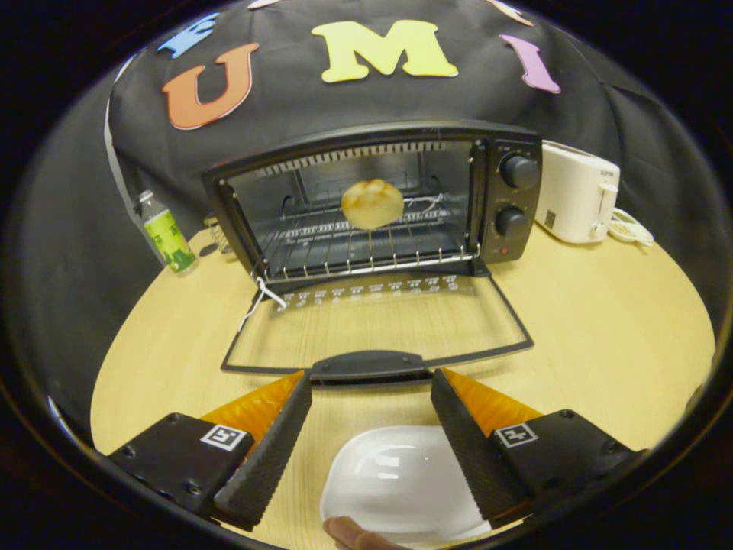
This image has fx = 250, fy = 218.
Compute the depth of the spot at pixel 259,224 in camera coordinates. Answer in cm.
26.8 centimetres

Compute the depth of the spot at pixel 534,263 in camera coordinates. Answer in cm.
28.9 centimetres

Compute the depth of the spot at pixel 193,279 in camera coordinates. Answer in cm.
38.8 centimetres

